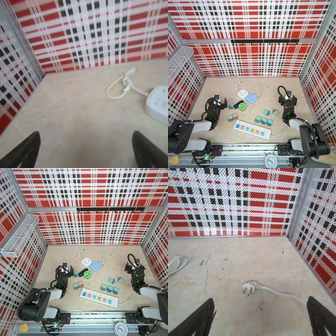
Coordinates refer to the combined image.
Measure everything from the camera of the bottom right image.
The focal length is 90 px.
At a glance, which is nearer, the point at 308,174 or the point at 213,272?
the point at 213,272

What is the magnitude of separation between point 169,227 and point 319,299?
65.1 centimetres

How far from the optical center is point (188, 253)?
370 mm

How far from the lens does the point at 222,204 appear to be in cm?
43.3

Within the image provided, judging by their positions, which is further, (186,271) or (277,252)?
(277,252)

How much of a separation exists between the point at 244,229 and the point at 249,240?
93 millimetres

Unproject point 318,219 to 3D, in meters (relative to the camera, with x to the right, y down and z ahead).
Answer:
(0.267, -0.122, 0.356)

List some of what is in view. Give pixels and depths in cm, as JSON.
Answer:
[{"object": "white plug", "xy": [249, 288], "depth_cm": 24.7}, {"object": "table", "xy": [254, 258], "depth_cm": 36.0}]

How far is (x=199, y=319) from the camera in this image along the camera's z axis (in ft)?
0.254

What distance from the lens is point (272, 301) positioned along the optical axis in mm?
243

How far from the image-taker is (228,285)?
0.898ft

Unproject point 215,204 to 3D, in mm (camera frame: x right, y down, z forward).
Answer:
(-162, -197, 430)

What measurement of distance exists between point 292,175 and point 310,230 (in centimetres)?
23.2

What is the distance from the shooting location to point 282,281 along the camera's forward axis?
28.8cm

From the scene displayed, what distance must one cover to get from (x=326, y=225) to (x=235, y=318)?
399mm

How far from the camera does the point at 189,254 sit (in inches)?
14.37

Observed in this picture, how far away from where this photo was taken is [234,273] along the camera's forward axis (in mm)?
307
